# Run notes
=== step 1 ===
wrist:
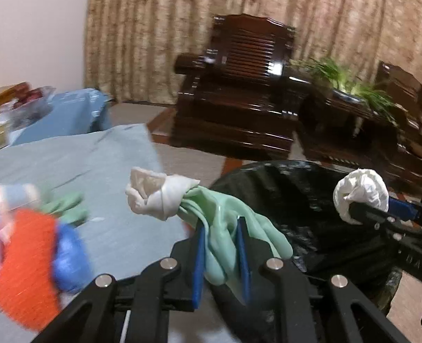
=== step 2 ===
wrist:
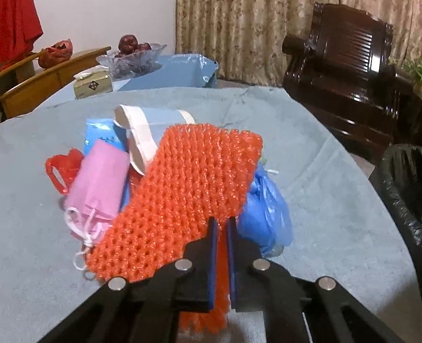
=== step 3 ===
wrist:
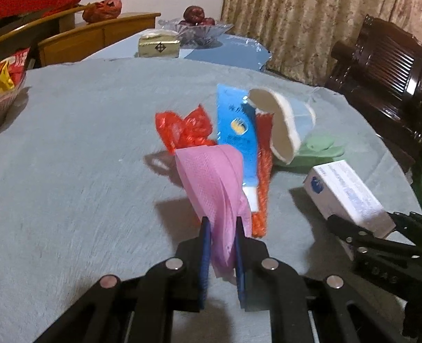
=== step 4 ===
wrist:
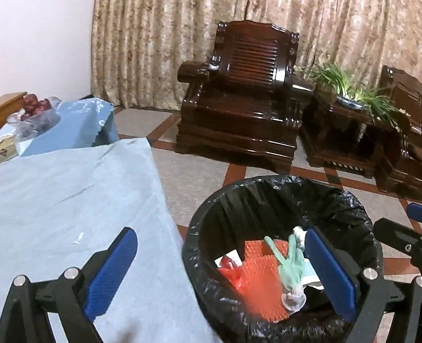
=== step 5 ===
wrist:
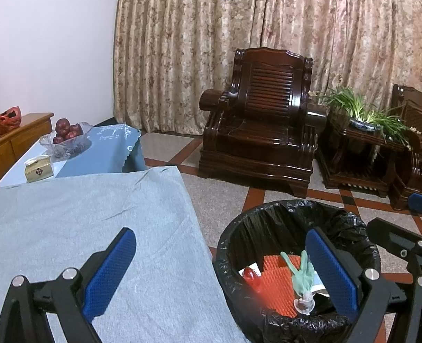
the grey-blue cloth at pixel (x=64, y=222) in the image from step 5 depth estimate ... 17.2 in
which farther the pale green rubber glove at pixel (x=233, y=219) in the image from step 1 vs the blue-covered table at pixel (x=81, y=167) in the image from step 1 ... The blue-covered table
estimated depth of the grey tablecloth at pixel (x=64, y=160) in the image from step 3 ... 9.2 in
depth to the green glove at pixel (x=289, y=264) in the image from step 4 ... 13.8 in
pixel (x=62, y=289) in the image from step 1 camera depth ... 6.9 in
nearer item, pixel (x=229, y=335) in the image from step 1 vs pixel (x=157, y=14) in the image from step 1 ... Pixel (x=229, y=335) in the image from step 1
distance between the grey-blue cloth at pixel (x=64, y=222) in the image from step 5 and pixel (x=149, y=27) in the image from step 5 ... 90.4 in
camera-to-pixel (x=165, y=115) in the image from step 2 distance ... 8.0 in
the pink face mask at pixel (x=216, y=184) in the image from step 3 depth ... 5.1 in
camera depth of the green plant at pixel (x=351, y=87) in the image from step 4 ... 49.9 in
